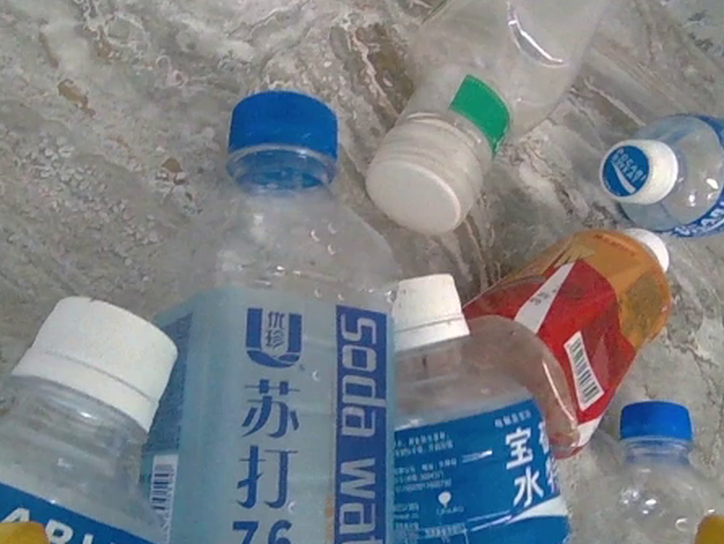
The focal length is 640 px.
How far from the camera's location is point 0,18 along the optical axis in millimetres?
182

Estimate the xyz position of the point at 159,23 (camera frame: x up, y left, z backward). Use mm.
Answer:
(81, 66, -212)

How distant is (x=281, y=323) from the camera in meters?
0.147

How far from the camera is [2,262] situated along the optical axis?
0.166 metres

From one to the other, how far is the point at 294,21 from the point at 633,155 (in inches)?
6.71

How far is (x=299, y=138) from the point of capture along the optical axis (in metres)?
0.182

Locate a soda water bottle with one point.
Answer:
[273, 445]

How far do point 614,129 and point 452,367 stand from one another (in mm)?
253

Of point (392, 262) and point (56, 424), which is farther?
point (392, 262)

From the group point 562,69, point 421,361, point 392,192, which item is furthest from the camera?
point 562,69

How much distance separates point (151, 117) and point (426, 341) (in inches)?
4.34

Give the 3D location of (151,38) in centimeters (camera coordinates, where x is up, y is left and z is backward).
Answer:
(7.5, 6.8, -20.9)

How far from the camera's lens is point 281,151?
18.0cm

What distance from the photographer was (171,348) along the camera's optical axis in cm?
14.6

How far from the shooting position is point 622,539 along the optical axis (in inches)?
10.35

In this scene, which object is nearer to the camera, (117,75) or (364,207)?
(117,75)

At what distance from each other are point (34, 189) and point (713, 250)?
16.12 inches

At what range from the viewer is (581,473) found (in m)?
0.288
